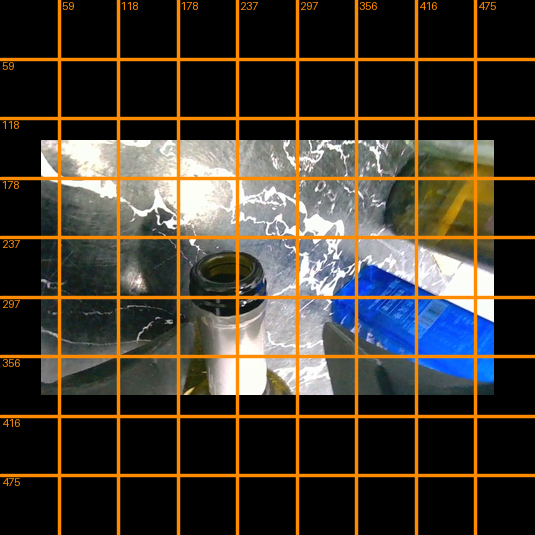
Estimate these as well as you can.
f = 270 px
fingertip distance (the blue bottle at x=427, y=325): 140 mm.
